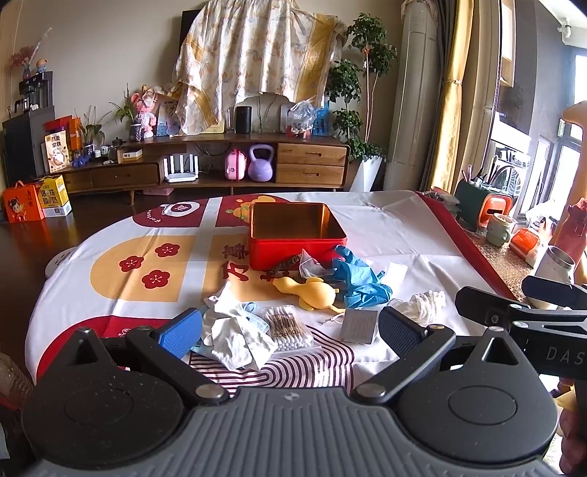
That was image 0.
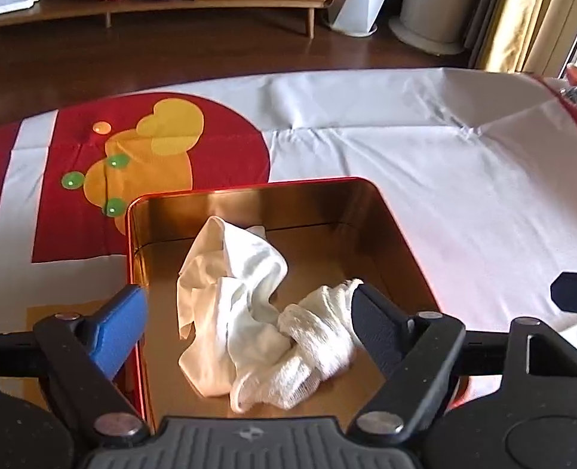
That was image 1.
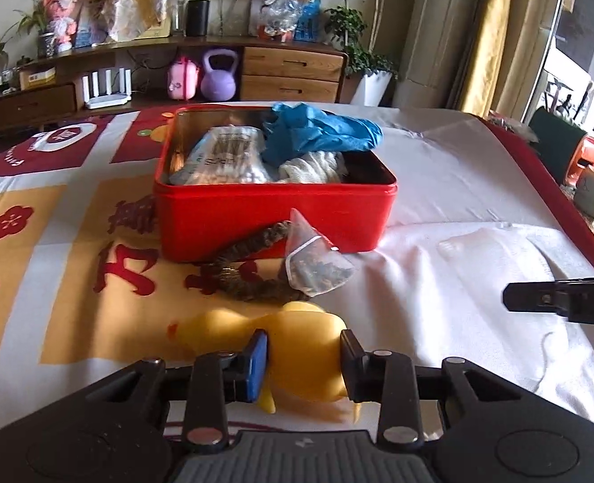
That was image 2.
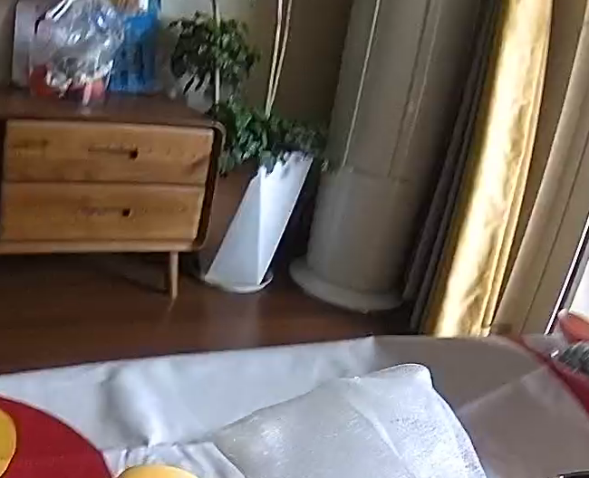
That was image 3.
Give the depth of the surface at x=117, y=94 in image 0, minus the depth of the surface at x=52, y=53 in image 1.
0.32 m

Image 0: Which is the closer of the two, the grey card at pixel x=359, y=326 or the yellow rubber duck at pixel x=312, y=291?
the grey card

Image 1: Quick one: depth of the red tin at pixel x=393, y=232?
0.31 m

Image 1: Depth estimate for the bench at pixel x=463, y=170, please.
0.47 m

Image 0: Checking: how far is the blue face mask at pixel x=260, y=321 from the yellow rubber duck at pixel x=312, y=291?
0.10 m

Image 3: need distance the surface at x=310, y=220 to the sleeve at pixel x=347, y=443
1.92 m

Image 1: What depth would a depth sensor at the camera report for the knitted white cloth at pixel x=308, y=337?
0.26 m

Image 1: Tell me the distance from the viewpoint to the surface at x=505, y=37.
1.48 m

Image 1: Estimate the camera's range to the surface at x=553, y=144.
0.48 m

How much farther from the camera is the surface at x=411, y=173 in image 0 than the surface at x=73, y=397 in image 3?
1.47 m

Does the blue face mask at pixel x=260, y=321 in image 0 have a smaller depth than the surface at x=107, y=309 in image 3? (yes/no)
yes

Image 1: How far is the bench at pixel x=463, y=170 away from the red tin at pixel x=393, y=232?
0.20 m

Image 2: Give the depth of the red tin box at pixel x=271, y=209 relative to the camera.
0.23 m

